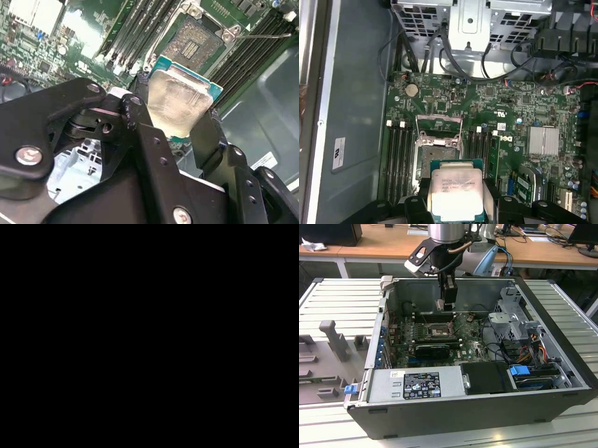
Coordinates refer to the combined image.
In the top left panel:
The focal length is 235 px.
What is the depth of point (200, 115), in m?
0.151
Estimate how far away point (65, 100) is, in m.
0.088
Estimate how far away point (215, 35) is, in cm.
25.3
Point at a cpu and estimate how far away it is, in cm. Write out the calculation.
Location: (178, 99)
Endpoints: (148, 85), (201, 116)
Size in the image = √((201 − 148)² + (116 − 85)²) = 61 px
Real size ≈ 4.0 cm
Distance from the camera = focal length × real size ÷ size in the image = 235 × 4.0 ÷ 61 = 15.4 cm
